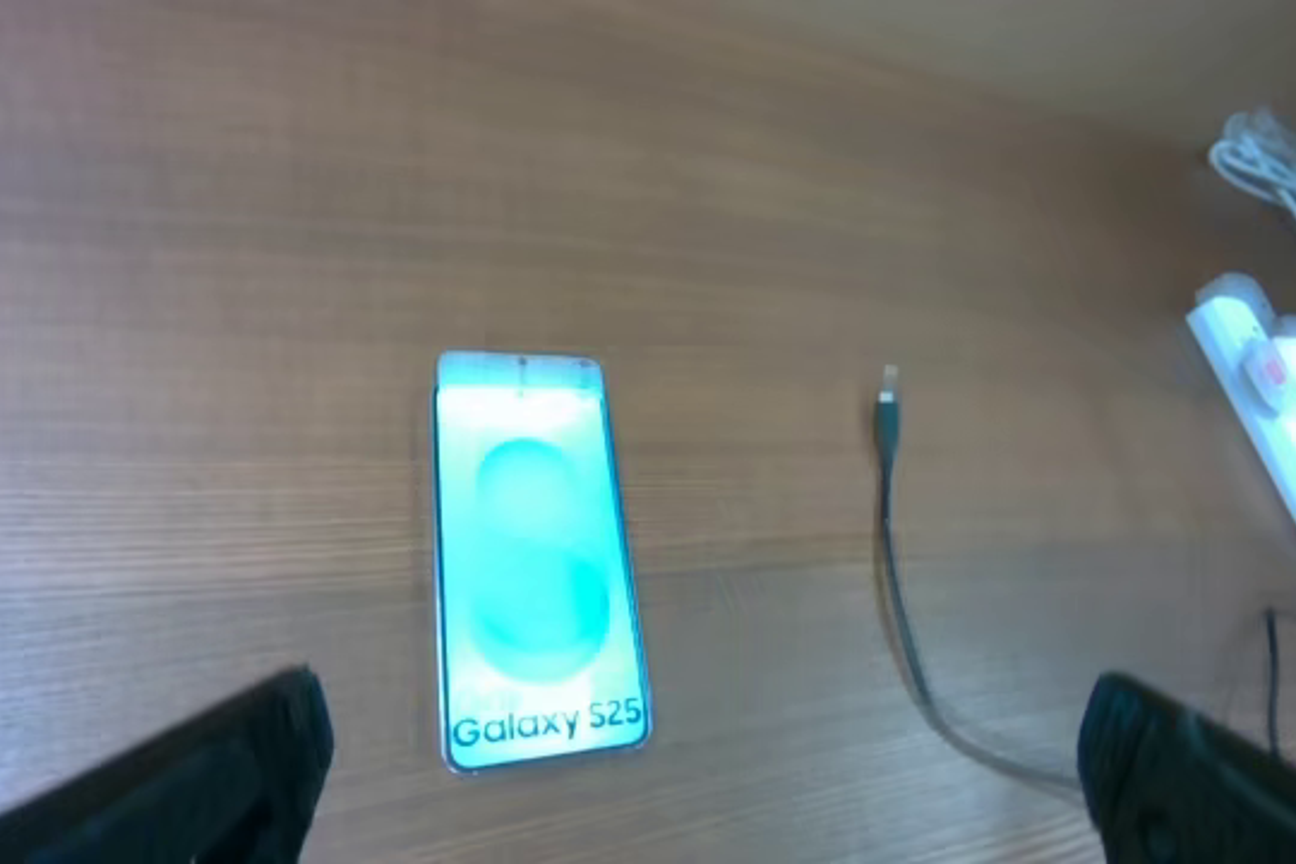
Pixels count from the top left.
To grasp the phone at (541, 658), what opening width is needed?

7.1 cm.

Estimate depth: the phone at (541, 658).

27.0 cm.

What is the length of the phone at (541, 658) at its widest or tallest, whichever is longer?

15.6 cm.

